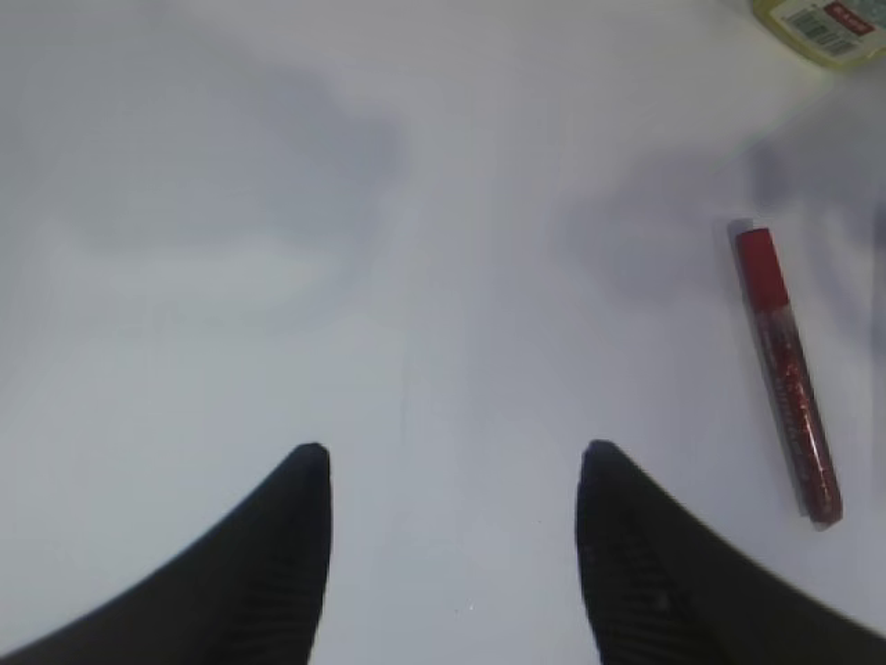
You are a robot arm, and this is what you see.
If the bottle near <841, 33> is the target, is a leftward correction in the camera view the wrong move?
(a) no
(b) yes
(b) yes

With y measured upward from the image's bottom edge, is the y of the red glitter glue tube near <764, 283> less than the y of the bottle near <841, 33>?
(a) yes
(b) no
(a) yes

